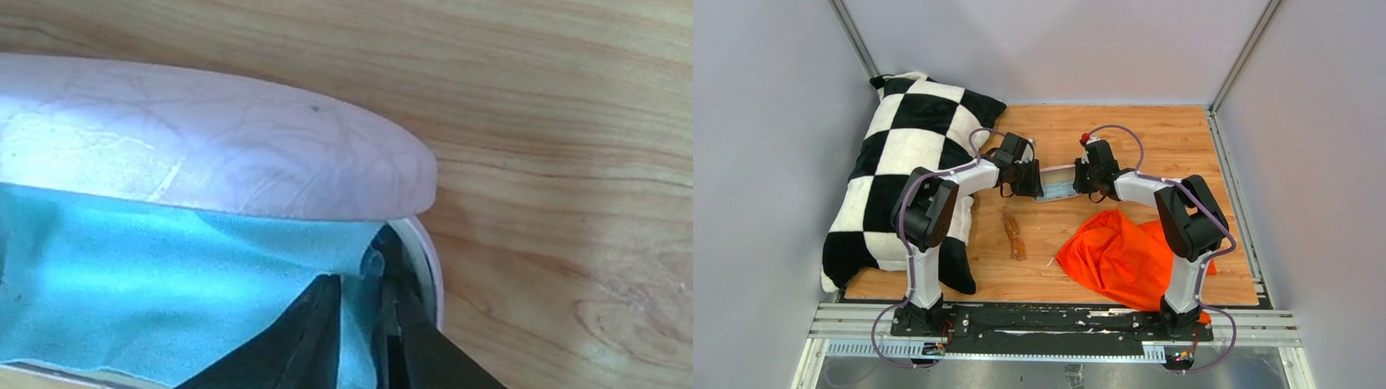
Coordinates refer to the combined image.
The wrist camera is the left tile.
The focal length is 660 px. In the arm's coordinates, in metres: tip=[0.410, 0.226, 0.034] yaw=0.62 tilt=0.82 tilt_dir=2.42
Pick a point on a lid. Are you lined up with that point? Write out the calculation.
Lid: pixel (82, 128)
Going straight down, the gripper lands at: (360, 292)
Offset right in the image ≈ -0.024 m
Offset up in the image ≈ 0.035 m
Image right, in the arm's axes = (cos(yaw), sin(yaw)) = (cos(0.62), sin(0.62)) = (0.814, 0.581)
Image up, in the arm's axes = (-sin(yaw), cos(yaw)) = (-0.581, 0.814)
Move = offset right * image right + offset up * image up = -0.024 * (0.814, 0.581) + 0.035 * (-0.581, 0.814) = (-0.040, 0.015) m
Target = tip + move = (0.410, 0.226) + (-0.040, 0.015) = (0.370, 0.241) m
Distance to move = sqrt((-0.040)^2 + 0.015^2) = 0.043 m
Lined up (within 0.02 m)? 0.043 >= 0.02, so no
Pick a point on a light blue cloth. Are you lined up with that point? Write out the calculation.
Light blue cloth: pixel (128, 272)
Going straight down, the gripper lands at: (360, 292)
Offset right in the image ≈ -0.061 m
Offset up in the image ≈ 0.002 m
Image right, in the arm's axes = (cos(yaw), sin(yaw)) = (cos(0.62), sin(0.62)) = (0.814, 0.581)
Image up, in the arm's axes = (-sin(yaw), cos(yaw)) = (-0.581, 0.814)
Move = offset right * image right + offset up * image up = -0.061 * (0.814, 0.581) + 0.002 * (-0.581, 0.814) = (-0.051, -0.034) m
Target = tip + move = (0.410, 0.226) + (-0.051, -0.034) = (0.359, 0.192) m
Distance to move = sqrt((-0.051)^2 + (-0.034)^2) = 0.061 m
Lined up (within 0.02 m)? 0.061 >= 0.02, so no
